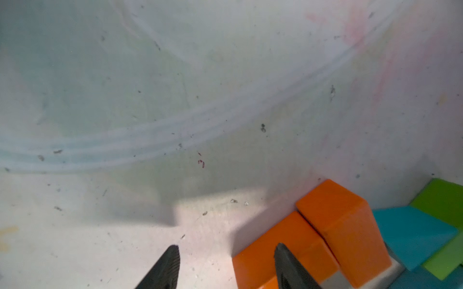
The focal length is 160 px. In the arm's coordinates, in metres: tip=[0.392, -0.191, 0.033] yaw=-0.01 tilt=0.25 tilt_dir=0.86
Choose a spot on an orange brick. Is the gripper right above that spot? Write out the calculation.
Orange brick: at (295, 233)
Where the gripper would land: (223, 221)
Gap right in the picture ≈ 0.046 m
Gap up in the picture ≈ -0.004 m
Picture right, in the arm's axes = (cos(yaw), sin(yaw)) = (cos(-0.01), sin(-0.01)) = (1.000, -0.010)
Picture up, in the arm's axes = (-sin(yaw), cos(yaw)) = (0.010, 1.000)
Move = gap right * picture right + gap up * picture up = 0.046 * (1.000, -0.010) + (-0.004) * (0.010, 1.000) = (0.046, -0.004) m
Target = tip + move = (0.392, -0.191) + (0.046, -0.004) = (0.438, -0.195) m
Length of the move = sqrt(0.046^2 + (-0.004)^2) = 0.046 m
Lined up (within 0.02 m)? 0.046 >= 0.02, so no
